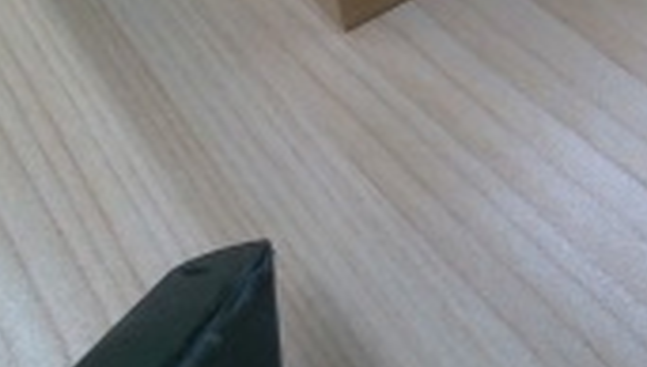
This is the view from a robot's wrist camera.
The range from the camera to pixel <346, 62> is 136mm.
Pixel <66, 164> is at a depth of 133mm.
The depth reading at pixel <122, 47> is 145mm.
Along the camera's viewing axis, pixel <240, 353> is 79mm out.
